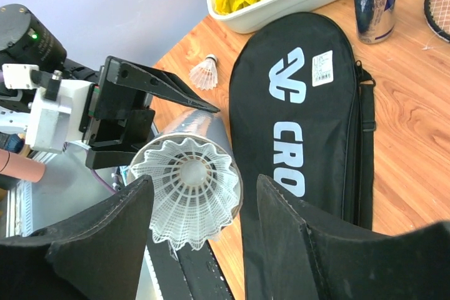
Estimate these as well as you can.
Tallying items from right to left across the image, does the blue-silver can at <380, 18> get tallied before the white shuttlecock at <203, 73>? Yes
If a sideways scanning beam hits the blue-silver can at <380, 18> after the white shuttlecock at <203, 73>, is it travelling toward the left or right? Right
